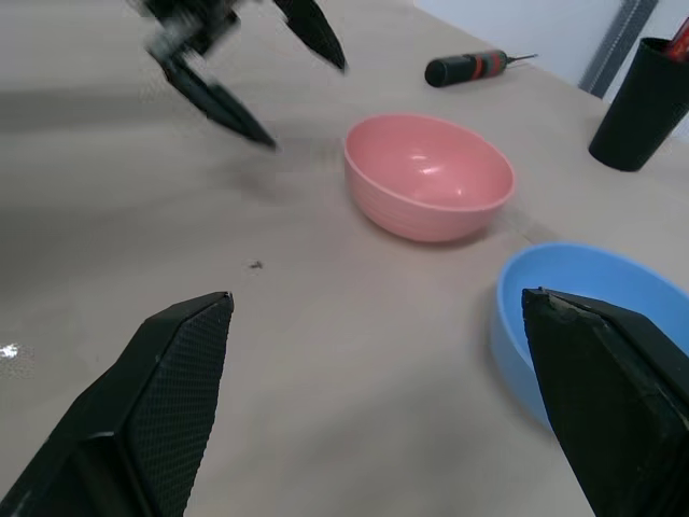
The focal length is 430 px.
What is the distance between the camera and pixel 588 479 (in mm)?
72

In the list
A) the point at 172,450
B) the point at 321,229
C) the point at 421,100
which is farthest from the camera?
the point at 421,100

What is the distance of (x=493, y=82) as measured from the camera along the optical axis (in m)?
0.609

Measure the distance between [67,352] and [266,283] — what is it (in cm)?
12.0

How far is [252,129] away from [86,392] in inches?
9.52

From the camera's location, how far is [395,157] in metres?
0.363

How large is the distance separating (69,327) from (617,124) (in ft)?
1.740

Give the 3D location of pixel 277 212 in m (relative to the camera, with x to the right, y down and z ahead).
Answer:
(-0.048, -0.036, 0.332)

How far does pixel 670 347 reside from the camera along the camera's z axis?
66mm

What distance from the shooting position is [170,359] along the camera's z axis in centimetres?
6.8

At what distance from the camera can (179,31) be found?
259mm

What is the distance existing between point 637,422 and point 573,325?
0.020 metres

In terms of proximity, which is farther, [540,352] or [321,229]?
[321,229]

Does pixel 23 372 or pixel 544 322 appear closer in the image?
pixel 544 322

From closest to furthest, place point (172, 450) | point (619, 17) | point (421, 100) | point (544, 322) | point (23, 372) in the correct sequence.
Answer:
point (172, 450) → point (544, 322) → point (23, 372) → point (421, 100) → point (619, 17)

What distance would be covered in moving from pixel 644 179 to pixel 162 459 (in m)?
0.568

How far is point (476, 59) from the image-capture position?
1.819 ft

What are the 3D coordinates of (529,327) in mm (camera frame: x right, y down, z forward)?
(44, 16, 97)

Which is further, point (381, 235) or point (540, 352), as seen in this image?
point (381, 235)

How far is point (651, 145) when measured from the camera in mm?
445

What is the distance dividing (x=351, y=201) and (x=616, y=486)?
1.001 feet

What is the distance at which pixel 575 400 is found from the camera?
0.076 meters

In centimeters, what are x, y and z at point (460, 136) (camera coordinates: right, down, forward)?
(10.3, -10.4, 35.9)
